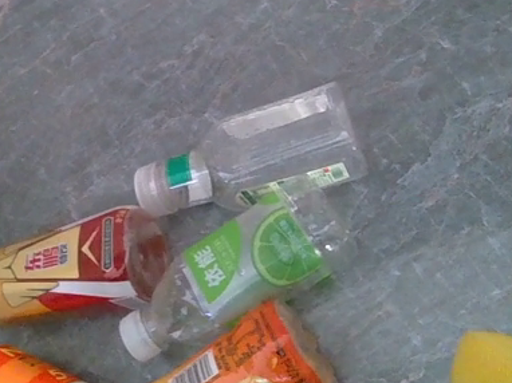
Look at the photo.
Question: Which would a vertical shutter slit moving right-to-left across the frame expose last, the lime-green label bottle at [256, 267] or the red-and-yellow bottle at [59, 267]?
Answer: The red-and-yellow bottle.

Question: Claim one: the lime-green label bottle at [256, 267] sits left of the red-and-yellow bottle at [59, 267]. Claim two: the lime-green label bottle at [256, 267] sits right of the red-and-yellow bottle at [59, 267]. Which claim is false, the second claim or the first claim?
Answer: The first claim.

